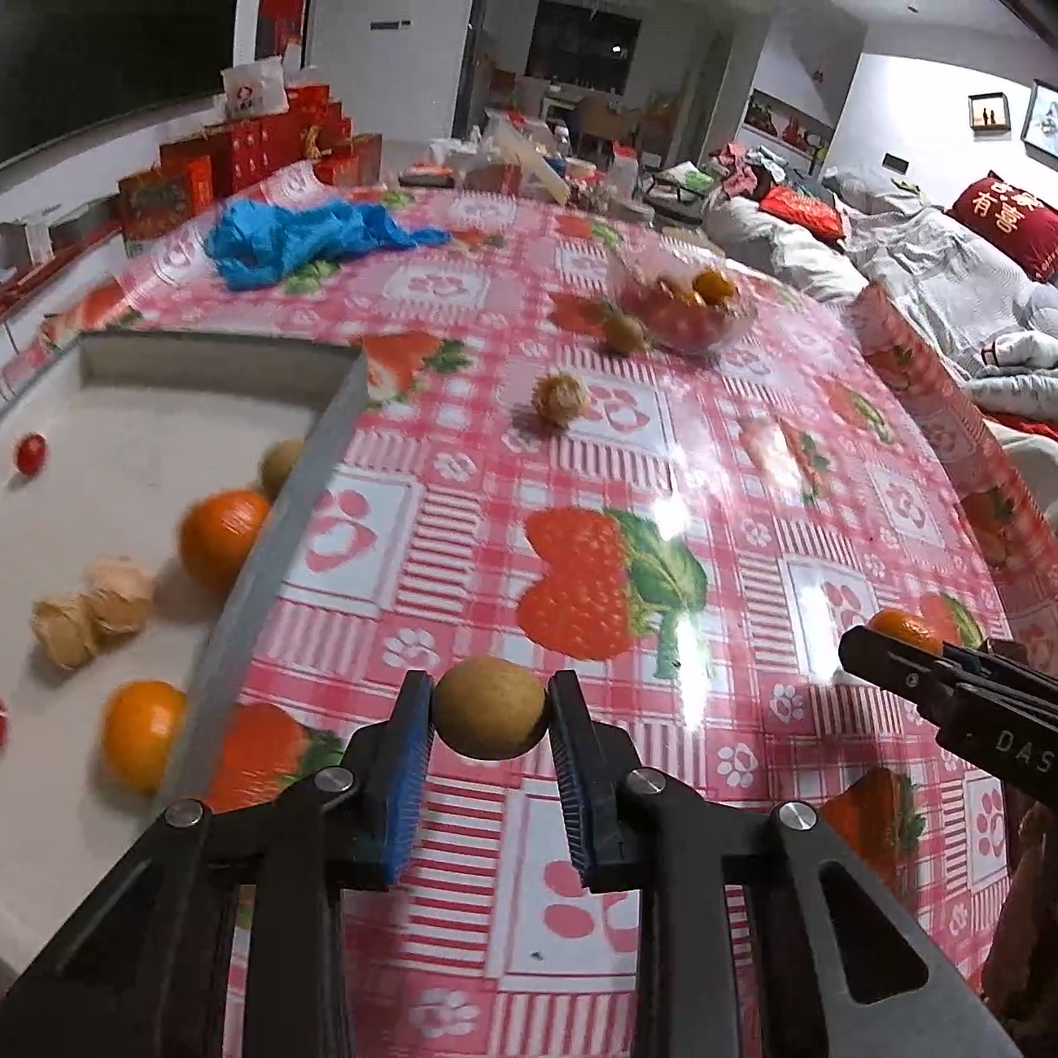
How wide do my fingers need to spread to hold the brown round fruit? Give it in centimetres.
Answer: 2.5 cm
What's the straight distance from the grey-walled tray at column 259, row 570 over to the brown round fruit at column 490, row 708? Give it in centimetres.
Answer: 9.2 cm
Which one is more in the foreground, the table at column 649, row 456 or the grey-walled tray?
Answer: the grey-walled tray
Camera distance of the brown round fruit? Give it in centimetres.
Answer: 10.4 cm
